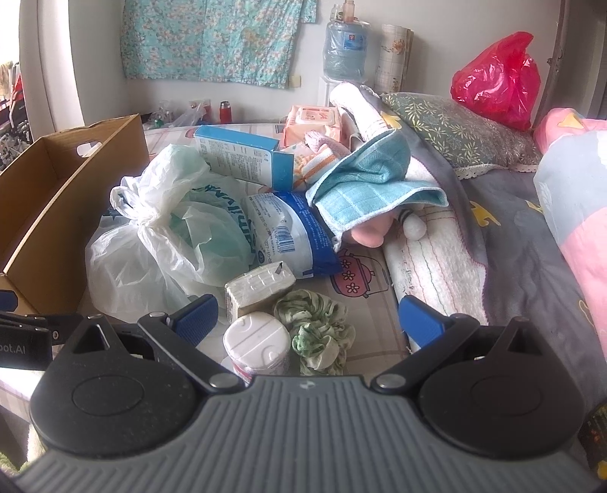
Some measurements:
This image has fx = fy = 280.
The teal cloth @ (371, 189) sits 31.5cm from the camera.
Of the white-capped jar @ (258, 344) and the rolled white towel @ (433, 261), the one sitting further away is the rolled white towel.
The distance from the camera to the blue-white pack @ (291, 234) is 31.4cm.
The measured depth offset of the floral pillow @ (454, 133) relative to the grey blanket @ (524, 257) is 17.6cm.
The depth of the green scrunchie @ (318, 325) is 23.1cm.
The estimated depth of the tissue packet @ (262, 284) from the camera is 23.0cm.
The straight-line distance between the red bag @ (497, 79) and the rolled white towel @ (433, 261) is 59.1cm.
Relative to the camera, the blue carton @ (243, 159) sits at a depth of 35.4cm.
